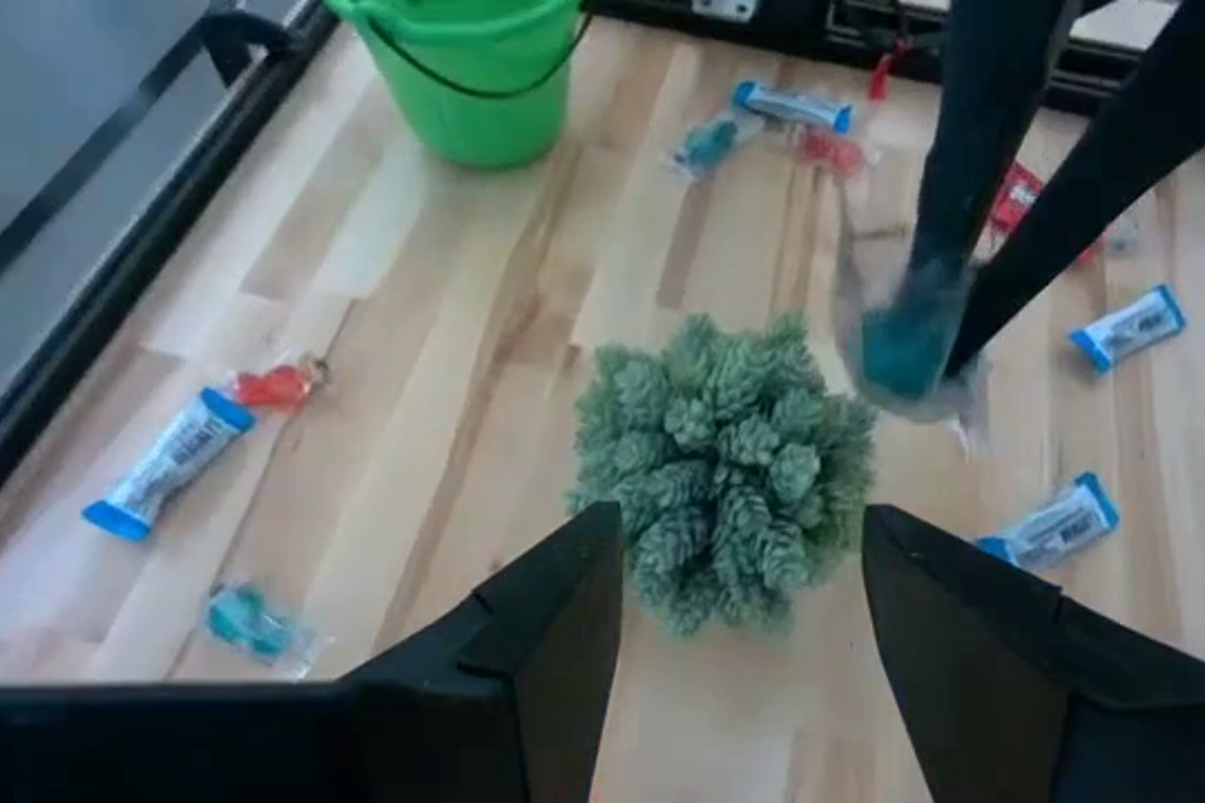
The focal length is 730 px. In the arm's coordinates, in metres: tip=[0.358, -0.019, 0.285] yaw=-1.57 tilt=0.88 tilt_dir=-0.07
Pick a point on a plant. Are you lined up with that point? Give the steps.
Plant: pixel (721, 444)
Spot straight below the gripper: (655, 739)
Offset right in the image ≈ 0.019 m
Offset up in the image ≈ 0.098 m
Image right, in the arm's axes = (cos(yaw), sin(yaw)) = (cos(-1.57), sin(-1.57)) = (0.001, -1.000)
Image up, in the arm's axes = (-sin(yaw), cos(yaw)) = (1.000, 0.001)
Move = offset right × image right + offset up × image up = 0.019 × (0.001, -1.000) + 0.098 × (1.000, 0.001) = (0.098, -0.019) m
Target = tip + move = (0.358, -0.019) + (0.098, -0.019) = (0.456, -0.038) m
Length of the move = √(0.098² + (-0.019)²) = 0.100 m
Lined up (within 0.02 m)? 0.100 ≥ 0.02, so no
